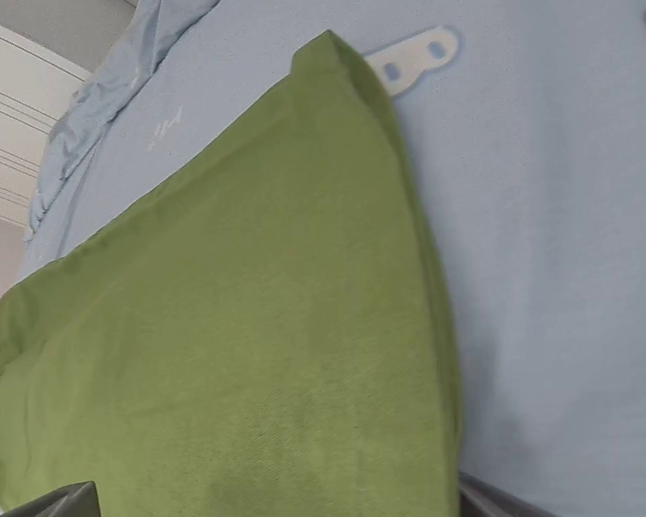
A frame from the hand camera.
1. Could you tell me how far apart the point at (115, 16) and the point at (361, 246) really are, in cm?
165.1 centimeters
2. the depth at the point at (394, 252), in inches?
3.8 inches
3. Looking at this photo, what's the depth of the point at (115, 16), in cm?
113.6 centimeters
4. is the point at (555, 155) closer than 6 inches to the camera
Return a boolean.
true
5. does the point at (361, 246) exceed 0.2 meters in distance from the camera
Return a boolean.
false
